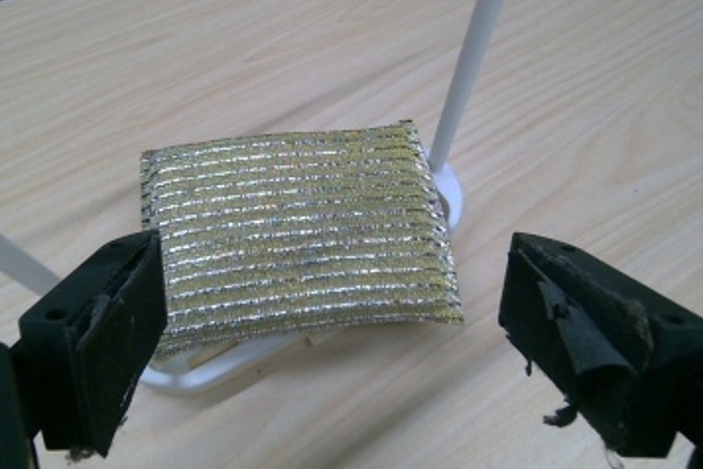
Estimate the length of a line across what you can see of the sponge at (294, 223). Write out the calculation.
True span ≈ 8.5 cm
Edge pixels: (283, 133), (307, 329)
Span in pixels = √((307 - 283)² + (329 - 133)²) = 197 px
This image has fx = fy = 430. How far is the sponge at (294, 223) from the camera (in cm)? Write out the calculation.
Depth = focal length · true span / span in pixels = 430 · 8.5 / 197 = 18.6 cm
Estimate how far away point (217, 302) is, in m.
0.16
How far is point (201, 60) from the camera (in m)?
0.28
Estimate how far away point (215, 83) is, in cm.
26.9
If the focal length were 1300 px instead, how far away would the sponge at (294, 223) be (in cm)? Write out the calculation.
Depth = focal length · true span / span in pixels = 1300 · 8.5 / 197 = 56.1 cm
